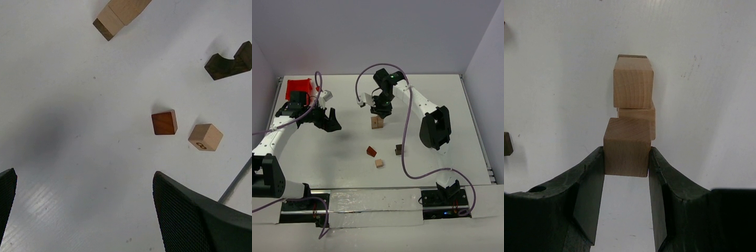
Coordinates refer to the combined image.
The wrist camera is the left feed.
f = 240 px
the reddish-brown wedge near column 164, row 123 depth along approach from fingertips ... 5.6 inches
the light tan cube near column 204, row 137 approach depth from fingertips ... 5.7 inches
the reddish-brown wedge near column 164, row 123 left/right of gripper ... right
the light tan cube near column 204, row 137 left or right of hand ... right
